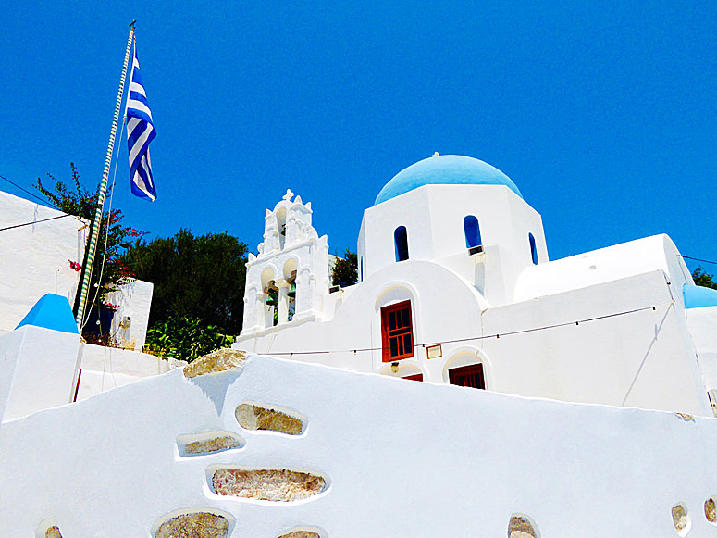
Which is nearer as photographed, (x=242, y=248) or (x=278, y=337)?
(x=278, y=337)

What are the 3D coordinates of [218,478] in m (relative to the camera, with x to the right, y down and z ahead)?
(-1.14, 1.71, 4.45)

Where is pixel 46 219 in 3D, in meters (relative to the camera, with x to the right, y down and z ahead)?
(-6.92, -1.09, 12.09)

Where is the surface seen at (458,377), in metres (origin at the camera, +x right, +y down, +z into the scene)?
(2.21, 2.40, 12.02)

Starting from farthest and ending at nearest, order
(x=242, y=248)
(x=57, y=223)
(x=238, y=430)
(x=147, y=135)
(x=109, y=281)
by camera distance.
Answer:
(x=242, y=248)
(x=109, y=281)
(x=57, y=223)
(x=147, y=135)
(x=238, y=430)

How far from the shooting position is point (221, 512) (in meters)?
4.28

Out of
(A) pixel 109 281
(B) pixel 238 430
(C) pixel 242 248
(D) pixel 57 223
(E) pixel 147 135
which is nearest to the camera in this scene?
(B) pixel 238 430

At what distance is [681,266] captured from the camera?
1328 cm

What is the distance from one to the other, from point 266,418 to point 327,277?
11.1 metres

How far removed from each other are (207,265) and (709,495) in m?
22.0

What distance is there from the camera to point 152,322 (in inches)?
928

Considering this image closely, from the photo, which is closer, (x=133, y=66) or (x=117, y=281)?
(x=133, y=66)

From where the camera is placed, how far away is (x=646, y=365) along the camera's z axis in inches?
384

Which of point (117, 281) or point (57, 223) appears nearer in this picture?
point (57, 223)

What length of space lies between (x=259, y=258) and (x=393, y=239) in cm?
463

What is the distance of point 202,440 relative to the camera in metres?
4.66

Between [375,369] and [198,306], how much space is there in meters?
13.6

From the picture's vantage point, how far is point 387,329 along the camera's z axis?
13529 millimetres

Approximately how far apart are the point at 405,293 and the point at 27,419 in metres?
8.96

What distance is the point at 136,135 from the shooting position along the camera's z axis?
33.9ft

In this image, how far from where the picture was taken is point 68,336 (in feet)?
22.5

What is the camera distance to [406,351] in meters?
13.0

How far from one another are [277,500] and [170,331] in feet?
43.1
